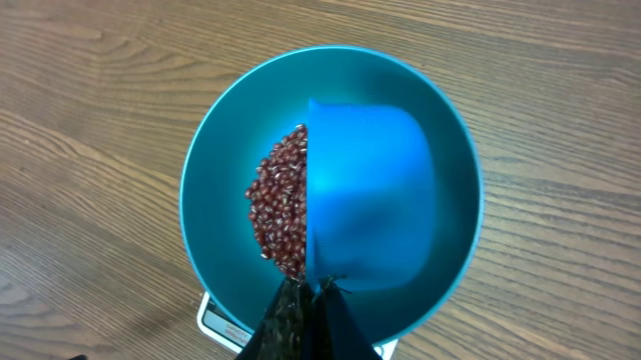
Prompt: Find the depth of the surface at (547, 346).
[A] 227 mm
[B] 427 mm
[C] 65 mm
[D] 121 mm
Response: A

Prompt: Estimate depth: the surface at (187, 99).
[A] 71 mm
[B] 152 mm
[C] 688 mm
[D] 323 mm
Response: D

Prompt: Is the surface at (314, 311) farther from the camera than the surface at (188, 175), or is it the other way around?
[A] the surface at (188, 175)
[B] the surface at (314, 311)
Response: A

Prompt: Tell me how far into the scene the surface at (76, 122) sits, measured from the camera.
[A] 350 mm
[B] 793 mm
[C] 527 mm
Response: A

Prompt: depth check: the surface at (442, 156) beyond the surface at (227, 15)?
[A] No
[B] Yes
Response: A

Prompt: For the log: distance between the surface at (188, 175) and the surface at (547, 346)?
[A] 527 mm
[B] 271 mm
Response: B

